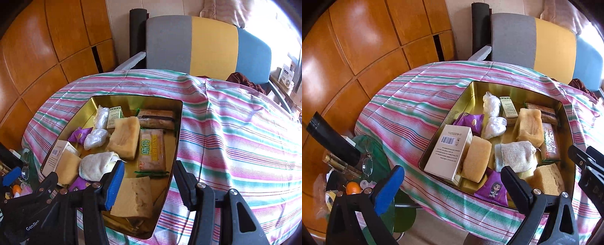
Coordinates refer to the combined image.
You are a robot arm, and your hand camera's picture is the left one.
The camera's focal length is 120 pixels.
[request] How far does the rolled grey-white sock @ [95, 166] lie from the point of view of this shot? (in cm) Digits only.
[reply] 17.6
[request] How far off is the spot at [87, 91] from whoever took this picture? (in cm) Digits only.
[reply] 45.4
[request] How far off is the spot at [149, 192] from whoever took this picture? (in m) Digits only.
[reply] 0.158
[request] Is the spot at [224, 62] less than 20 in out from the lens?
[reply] No.
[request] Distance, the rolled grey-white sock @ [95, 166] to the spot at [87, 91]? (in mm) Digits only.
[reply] 413
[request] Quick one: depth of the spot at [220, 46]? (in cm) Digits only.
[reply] 55.5
